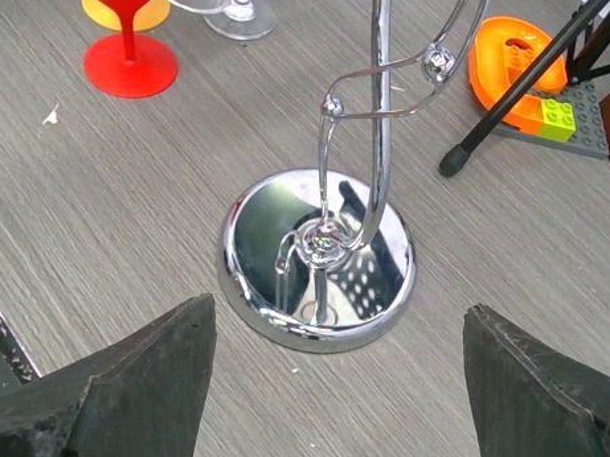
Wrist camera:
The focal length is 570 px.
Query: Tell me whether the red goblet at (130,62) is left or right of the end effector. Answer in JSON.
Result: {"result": "left"}
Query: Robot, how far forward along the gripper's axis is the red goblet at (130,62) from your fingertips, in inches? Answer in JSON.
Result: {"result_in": 13.4}
